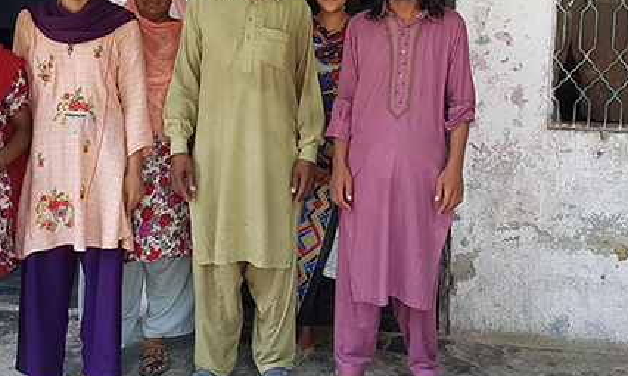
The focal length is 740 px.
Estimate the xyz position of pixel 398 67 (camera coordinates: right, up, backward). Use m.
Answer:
(0.32, 0.46, -2.79)

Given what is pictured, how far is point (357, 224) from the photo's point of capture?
2.85 meters

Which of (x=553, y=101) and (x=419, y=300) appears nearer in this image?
(x=419, y=300)

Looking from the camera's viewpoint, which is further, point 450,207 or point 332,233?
point 332,233

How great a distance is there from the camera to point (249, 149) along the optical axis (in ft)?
9.38

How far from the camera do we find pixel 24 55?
2.77m

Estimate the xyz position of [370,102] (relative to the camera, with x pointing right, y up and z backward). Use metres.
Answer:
(0.22, 0.33, -2.83)

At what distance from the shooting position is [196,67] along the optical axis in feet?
9.60

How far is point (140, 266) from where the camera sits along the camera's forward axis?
10.9 ft

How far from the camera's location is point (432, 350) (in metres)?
2.94

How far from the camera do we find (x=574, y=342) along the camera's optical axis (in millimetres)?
3540

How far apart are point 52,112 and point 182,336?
1391 millimetres

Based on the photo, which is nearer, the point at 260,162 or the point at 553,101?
the point at 260,162

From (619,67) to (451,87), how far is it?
116 cm

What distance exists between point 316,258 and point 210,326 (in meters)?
0.66

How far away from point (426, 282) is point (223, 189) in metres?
0.85

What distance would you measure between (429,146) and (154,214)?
46.9 inches

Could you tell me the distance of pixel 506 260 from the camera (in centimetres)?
356

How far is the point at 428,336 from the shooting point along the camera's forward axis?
2.93 metres

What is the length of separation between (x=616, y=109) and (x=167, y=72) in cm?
210

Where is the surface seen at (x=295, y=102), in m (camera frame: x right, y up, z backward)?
(-0.07, 0.34, -2.97)
